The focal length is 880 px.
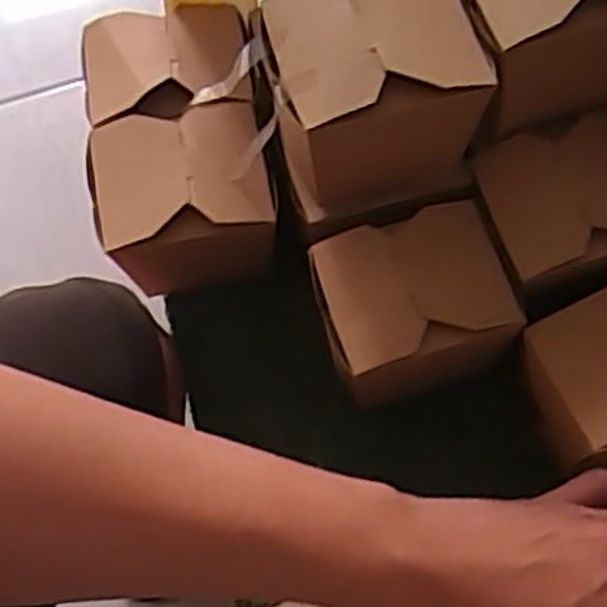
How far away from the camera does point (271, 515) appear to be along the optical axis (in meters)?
0.350

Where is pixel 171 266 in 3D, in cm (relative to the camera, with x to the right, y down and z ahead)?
(-7.9, -2.2, 53.7)

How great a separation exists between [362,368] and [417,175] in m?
0.114

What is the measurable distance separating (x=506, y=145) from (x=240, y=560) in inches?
10.88

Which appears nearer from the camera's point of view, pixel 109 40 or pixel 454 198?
pixel 454 198

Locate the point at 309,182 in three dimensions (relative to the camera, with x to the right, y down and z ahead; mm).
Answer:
(4, -64, 473)

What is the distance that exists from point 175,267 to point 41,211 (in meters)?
0.694

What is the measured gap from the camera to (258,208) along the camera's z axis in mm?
501

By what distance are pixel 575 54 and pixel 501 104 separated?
4.4 cm

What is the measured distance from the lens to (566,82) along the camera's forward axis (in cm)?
47.0

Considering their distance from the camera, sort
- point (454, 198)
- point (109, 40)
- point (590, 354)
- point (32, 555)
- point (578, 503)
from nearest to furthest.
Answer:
point (32, 555) < point (578, 503) < point (590, 354) < point (454, 198) < point (109, 40)

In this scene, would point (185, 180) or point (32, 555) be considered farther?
point (185, 180)

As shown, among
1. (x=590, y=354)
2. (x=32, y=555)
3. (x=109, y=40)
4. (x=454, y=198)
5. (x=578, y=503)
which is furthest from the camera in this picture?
(x=109, y=40)

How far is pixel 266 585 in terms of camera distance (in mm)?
360

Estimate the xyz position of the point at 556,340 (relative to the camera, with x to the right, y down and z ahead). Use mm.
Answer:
(137, 20, 470)

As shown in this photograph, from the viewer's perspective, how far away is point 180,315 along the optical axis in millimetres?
589

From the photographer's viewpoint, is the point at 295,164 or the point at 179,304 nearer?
the point at 295,164

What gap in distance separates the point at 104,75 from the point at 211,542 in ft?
1.053

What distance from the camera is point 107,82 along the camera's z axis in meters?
0.550

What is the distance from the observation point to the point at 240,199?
50.4cm

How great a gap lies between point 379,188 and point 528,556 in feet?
0.717

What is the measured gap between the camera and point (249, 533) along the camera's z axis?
34.7 cm

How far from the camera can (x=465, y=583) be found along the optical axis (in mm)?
355
